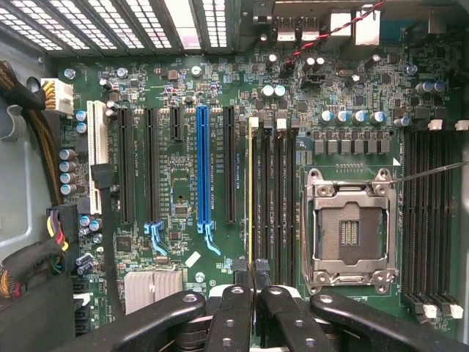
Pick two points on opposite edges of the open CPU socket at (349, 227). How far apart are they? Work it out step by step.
Real size ≈ 8.4 cm
Edges: (349, 181), (349, 284)
Apparent size = 284 − 181 = 103 px
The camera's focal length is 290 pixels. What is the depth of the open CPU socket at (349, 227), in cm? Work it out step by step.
Distance from the camera = focal length × real size ÷ apparent size = 290 × 8.4 ÷ 103 = 23.7 cm
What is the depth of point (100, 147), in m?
0.217
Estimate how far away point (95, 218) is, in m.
0.233
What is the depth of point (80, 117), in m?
0.222
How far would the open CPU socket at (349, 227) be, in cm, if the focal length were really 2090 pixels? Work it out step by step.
Distance from the camera = focal length × real size ÷ apparent size = 2090 × 8.4 ÷ 103 = 170.4 cm
